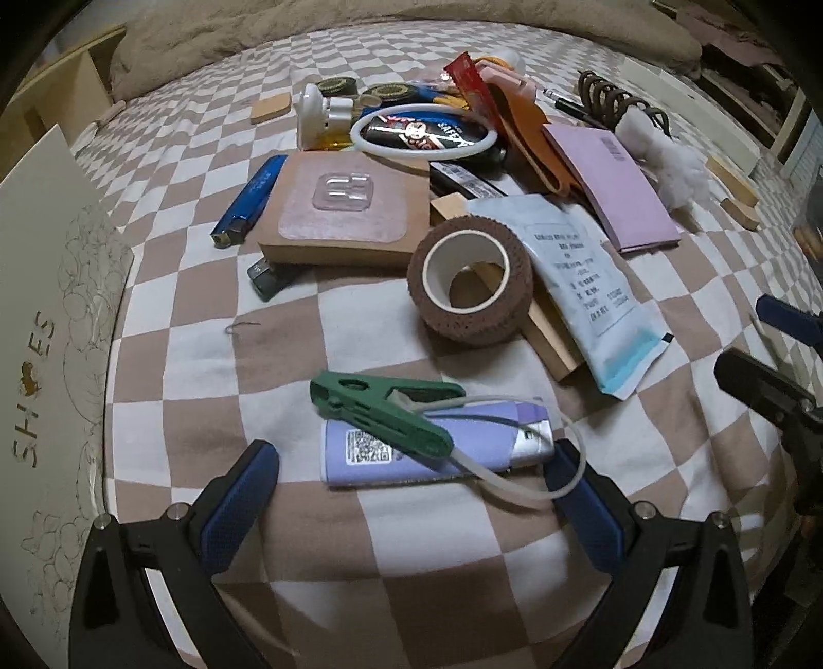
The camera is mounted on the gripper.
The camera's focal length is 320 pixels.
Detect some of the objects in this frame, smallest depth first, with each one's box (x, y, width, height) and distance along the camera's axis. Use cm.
purple booklet: [322, 402, 231, 85], 9.2 cm
green plastic clip: [310, 371, 156, 88], 9.4 cm
light blue packet: [467, 195, 204, 205], 9.8 cm
brown bandage roll: [407, 216, 126, 130], 10.3 cm
purple booklet: [543, 124, 137, 128], 13.2 cm
brown square box: [249, 151, 181, 116], 13.2 cm
white plastic ring: [350, 103, 148, 58], 13.5 cm
brown leather strap: [489, 83, 94, 114], 13.8 cm
blue lighter: [211, 154, 77, 95], 14.6 cm

